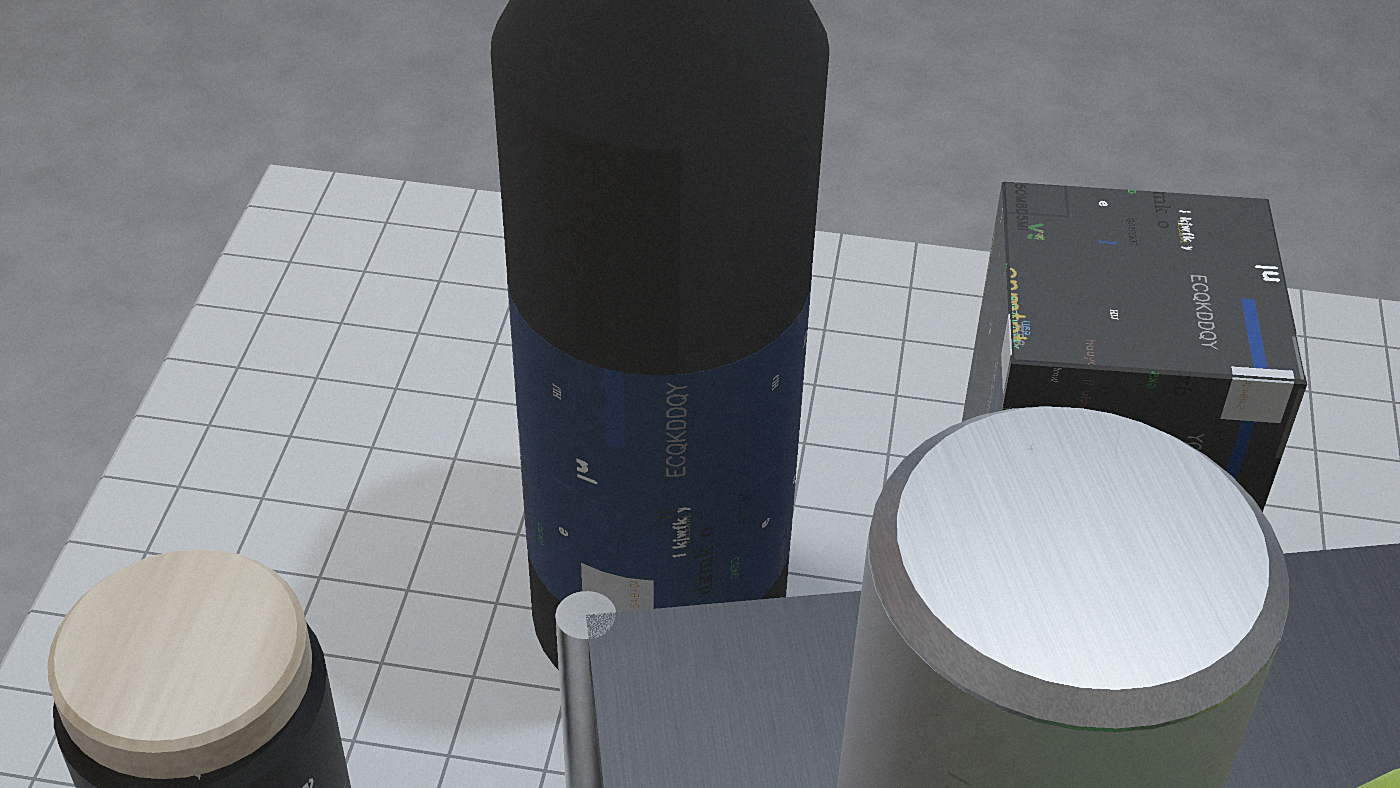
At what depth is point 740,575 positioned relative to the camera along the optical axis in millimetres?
582

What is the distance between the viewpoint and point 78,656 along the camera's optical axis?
0.45 meters

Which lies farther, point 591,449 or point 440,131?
point 440,131

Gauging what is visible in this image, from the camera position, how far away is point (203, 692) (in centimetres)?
44.7

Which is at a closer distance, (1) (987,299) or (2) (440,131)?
(1) (987,299)

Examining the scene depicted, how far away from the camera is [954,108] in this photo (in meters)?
1.96

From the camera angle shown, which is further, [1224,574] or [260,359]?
[260,359]

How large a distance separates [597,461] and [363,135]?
1.43 metres

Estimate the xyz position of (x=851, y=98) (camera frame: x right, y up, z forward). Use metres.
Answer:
(0.160, 0.311, 1.964)

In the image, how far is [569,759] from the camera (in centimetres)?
46.8

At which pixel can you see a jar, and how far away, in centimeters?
[193,680], 45.0 centimeters

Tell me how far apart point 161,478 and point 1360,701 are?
43.9 centimetres

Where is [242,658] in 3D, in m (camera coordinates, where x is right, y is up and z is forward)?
(-0.112, -0.065, 0.455)

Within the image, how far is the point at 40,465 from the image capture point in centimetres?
157.5

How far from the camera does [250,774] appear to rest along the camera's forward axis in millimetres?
453

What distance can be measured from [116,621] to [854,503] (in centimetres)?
30.0

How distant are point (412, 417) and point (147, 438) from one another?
0.324 ft

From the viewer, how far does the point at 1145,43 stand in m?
2.04
